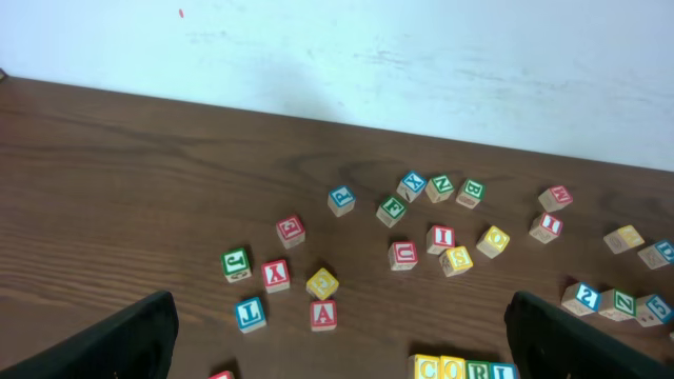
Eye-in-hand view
Query: How wide is the red-lettered cube seen at (291, 232), for grasping purposes? Tell me briefly.
Result: Side to side, the width of the red-lettered cube seen at (291, 232) is about 33 millimetres.
Query: Planning a pinch grasp on the yellow-topped cube seen at (321, 284): how wide is it? Tell me briefly.
Result: The span of the yellow-topped cube seen at (321, 284) from edge to edge is 32 millimetres.
Query: How far is the red-lettered cube seen at (291, 232) from me, looking through this camera? Tell me briefly.
Result: The red-lettered cube seen at (291, 232) sits 459 millimetres from the camera.
